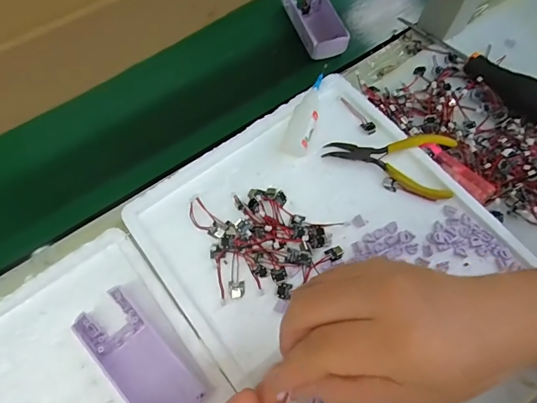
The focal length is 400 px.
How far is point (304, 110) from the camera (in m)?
0.375
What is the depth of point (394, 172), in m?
0.359
